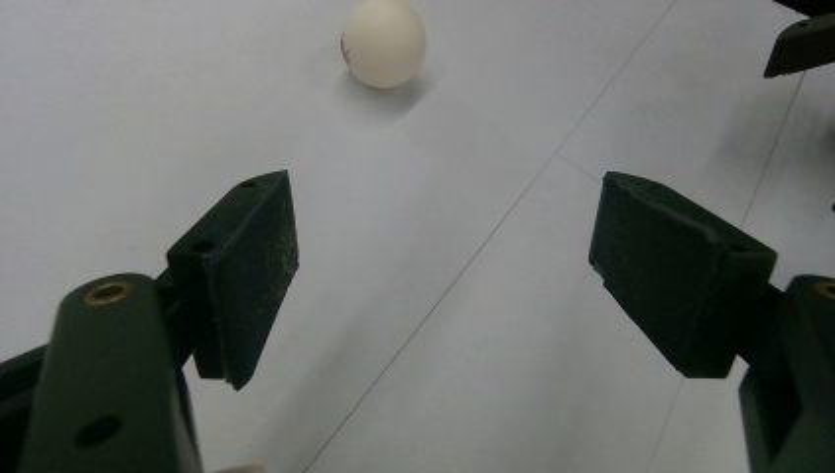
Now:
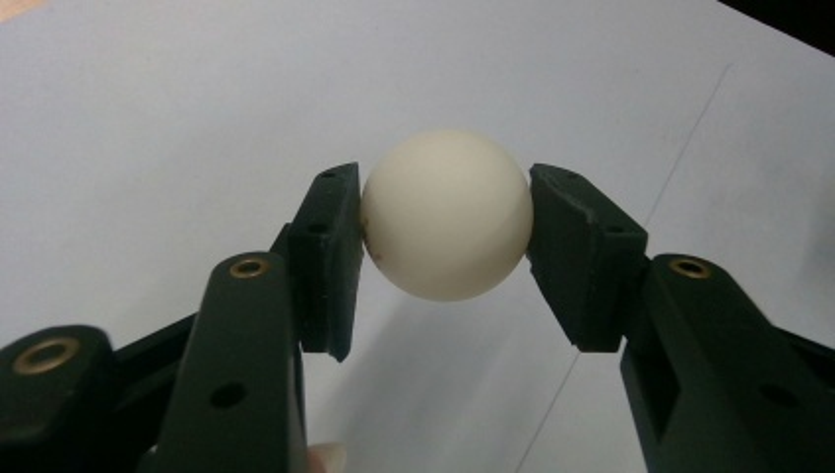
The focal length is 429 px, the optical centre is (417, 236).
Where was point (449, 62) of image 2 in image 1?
out of view
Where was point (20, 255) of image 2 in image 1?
[44, 99]
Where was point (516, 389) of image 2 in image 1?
[461, 222]
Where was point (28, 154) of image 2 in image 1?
[52, 29]
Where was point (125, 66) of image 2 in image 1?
out of view
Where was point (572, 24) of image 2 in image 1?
out of view
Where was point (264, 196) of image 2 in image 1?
[254, 71]
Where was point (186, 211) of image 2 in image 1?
[185, 78]
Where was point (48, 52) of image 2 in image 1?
out of view
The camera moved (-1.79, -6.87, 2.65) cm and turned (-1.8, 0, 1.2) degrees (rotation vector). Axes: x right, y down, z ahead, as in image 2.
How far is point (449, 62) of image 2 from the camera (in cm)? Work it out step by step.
In image 1: out of view, so can't triangulate
Estimated depth ≈ 23.2 cm
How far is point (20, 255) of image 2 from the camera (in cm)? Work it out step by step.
In image 1: (44, 99)
Lens distortion: small
Corrected for the turn = (44, 99) rotated by (1.8, 0, -1.2) degrees = (37, 92)
Parallax in y = 92 − 255 = -163 px
Pixels from centre = 92 − 236 = -144 px
Depth = (focal length × move down − pixels from centre × move ahead) ÷ parallax = (429 × (-6.87) − (-144) × 2.65) ÷ (-163) = (-2947.23 − (-381.6)) ÷ (-163) = -2565.63 ÷ (-163) = 15.7 cm
